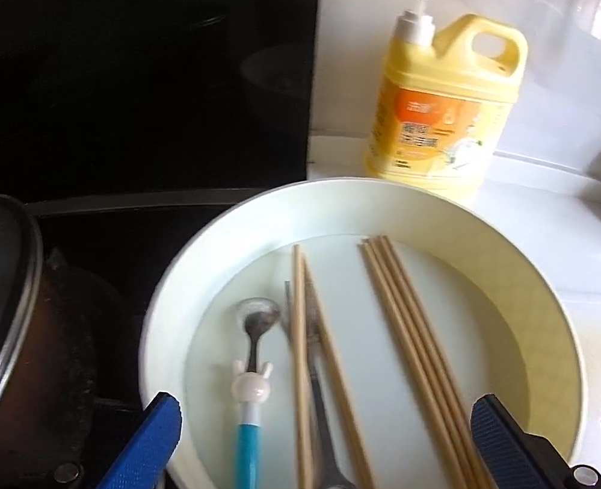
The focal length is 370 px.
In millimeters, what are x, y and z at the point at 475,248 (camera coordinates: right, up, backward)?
(147, 0, -287)

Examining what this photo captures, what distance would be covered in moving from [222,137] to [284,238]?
0.406ft

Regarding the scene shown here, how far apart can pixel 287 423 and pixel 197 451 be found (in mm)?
61

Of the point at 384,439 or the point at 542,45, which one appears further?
the point at 542,45

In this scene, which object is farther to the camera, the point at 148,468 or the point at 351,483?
the point at 351,483

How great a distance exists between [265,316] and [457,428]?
0.517 ft

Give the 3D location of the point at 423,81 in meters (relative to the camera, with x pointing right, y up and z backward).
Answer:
(0.104, 0.146, -0.290)

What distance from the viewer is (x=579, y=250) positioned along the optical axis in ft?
1.22

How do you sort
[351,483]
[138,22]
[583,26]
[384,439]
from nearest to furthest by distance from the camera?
1. [351,483]
2. [384,439]
3. [138,22]
4. [583,26]

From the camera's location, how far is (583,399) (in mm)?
167

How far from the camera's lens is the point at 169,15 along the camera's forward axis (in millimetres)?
254

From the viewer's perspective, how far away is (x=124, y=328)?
23.9 cm

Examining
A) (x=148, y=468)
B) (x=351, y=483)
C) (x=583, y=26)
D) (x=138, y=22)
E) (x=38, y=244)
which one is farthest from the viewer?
(x=583, y=26)

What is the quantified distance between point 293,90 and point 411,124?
112 millimetres

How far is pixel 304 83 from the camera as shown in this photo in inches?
12.13

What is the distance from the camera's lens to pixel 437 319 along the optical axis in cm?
27.2

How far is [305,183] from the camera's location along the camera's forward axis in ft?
0.94

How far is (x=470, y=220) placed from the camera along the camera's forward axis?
0.918ft

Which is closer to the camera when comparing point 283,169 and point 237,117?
point 237,117

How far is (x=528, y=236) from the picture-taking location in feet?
1.25

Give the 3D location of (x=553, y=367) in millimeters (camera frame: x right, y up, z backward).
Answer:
(183, -84, -210)

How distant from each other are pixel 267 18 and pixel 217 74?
0.07 metres
